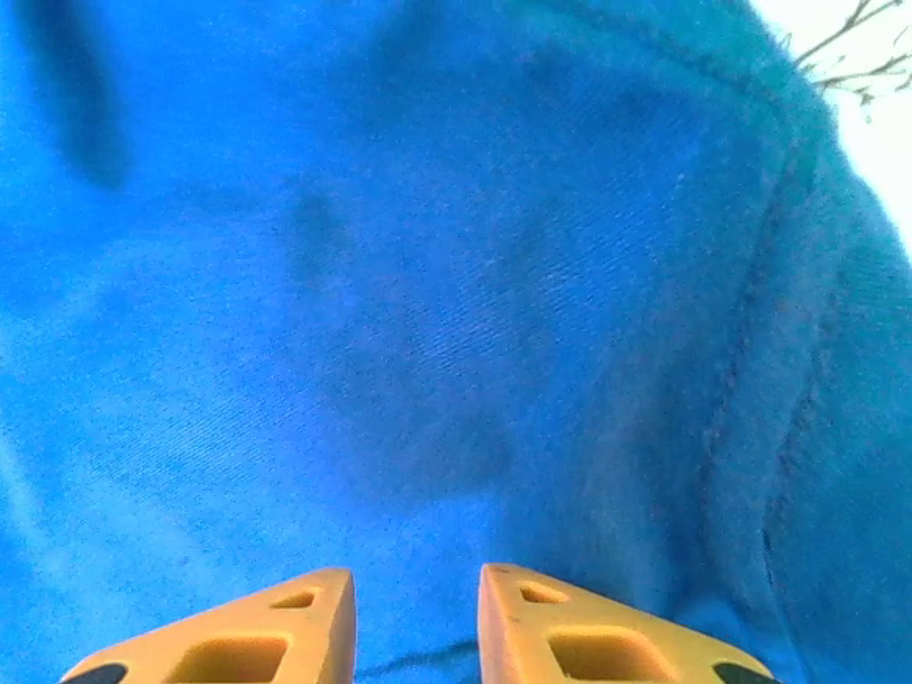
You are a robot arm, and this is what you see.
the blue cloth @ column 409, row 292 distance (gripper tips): 4.6 cm.
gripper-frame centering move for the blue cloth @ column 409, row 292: Left 0.1 cm, up 4.2 cm.
